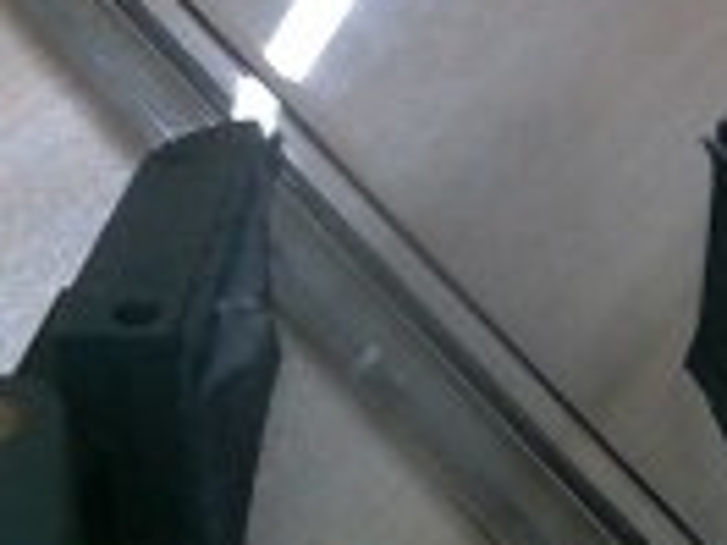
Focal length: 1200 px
In camera coordinates, pixel [581, 272] has a depth of 12.4 cm.
When pixel [685, 393] and pixel [134, 261] are compared by camera distance, the farther is pixel [685, 393].
The segment joining pixel [13, 311] and pixel [134, 261] has a length of 3.7 cm.
distance from pixel [531, 410] to pixel [685, 393] is roughly 1.7 cm
Seen from the camera, pixel [421, 498] lies at a depth of 11.3 cm.
In camera coordinates, pixel [13, 311] has a depth of 11.0 cm.
Pixel [724, 393] lies at roughly 10.0 cm from the camera.
Pixel [531, 410] sits 11.8 cm from the camera.
